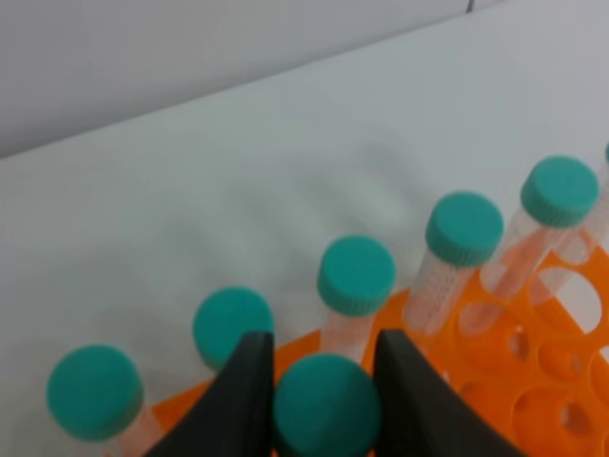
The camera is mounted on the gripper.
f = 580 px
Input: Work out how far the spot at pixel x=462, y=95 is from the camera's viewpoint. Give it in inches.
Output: 12.1in
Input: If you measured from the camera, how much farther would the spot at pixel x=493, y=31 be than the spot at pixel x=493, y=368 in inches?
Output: 6.5in
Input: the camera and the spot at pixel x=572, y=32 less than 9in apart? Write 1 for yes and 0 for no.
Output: 0
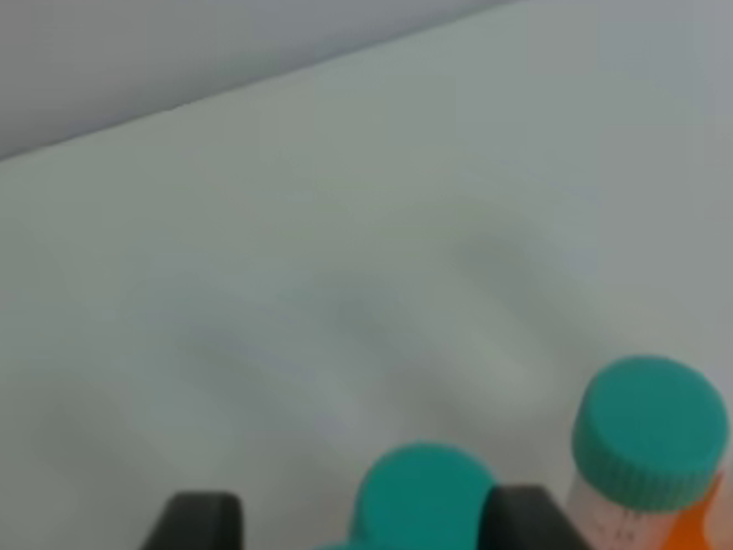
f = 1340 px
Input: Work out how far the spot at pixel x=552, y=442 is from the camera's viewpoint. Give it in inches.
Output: 10.4in
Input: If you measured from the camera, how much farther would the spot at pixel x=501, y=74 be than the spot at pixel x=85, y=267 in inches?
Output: 2.2in
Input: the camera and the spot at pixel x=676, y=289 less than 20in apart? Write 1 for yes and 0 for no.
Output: 1
